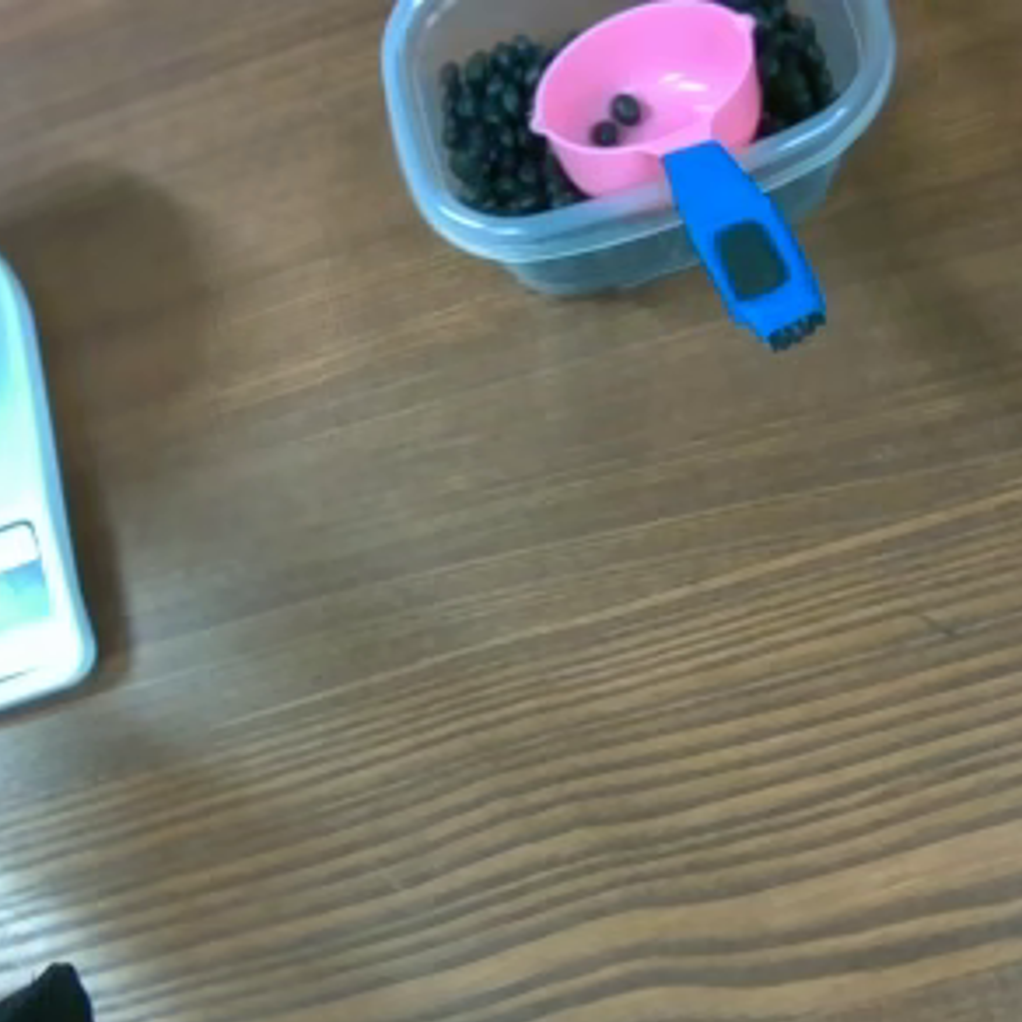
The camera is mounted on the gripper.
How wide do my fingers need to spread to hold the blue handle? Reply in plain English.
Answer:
About 0.025m, judging by the image.
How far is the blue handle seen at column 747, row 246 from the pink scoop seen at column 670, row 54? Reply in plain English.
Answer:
Just about 0.118m.
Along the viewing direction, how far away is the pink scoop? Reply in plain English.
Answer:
I'd estimate 0.391m.
